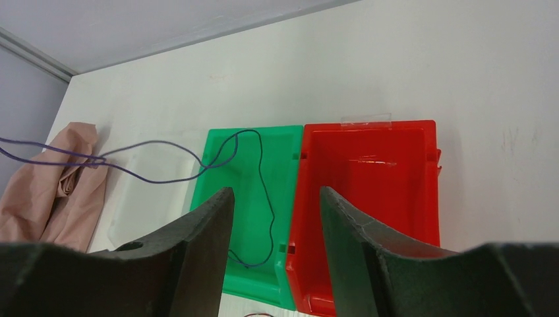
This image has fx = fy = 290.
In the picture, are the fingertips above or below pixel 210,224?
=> Above.
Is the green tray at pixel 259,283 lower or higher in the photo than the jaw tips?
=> Lower.
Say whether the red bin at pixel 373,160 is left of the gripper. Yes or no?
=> No.
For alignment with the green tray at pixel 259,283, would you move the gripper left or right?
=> Left.
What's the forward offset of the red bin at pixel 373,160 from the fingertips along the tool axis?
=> 12.1 cm.
